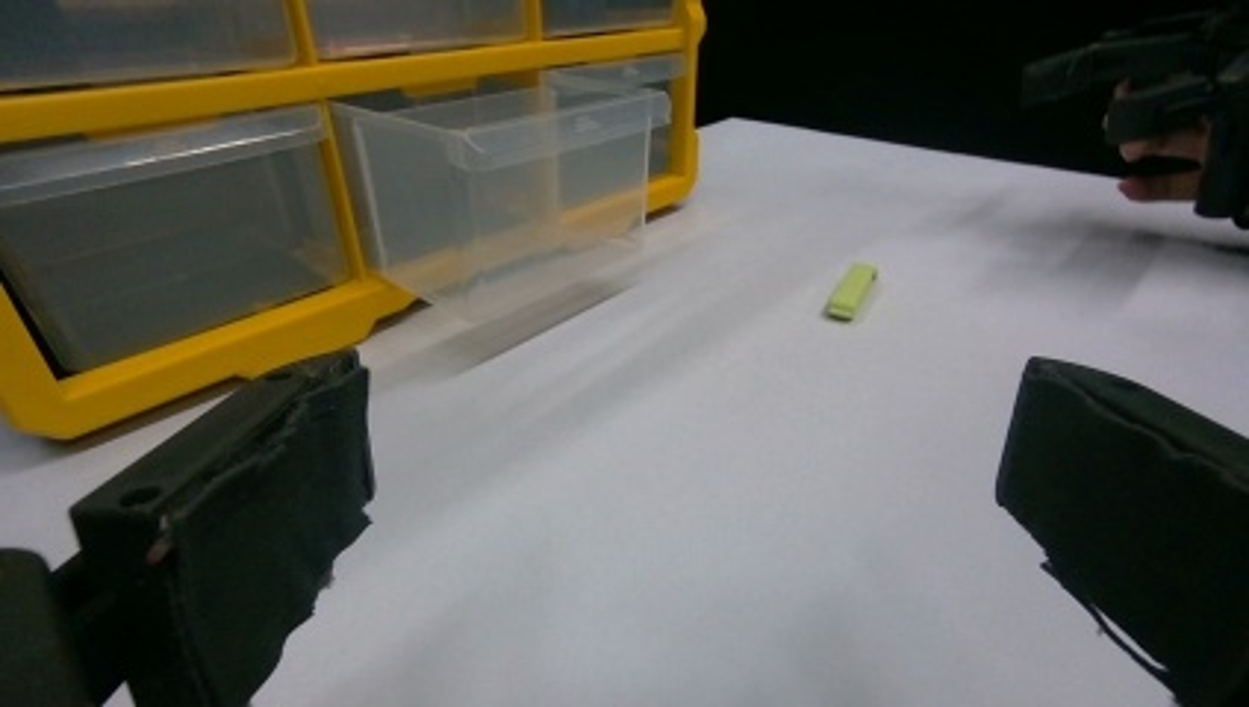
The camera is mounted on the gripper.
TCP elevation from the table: 3.6 in
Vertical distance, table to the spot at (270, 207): 2.8 in
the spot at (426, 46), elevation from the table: 4.9 in
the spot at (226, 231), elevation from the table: 2.6 in
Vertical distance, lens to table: 6.2 in
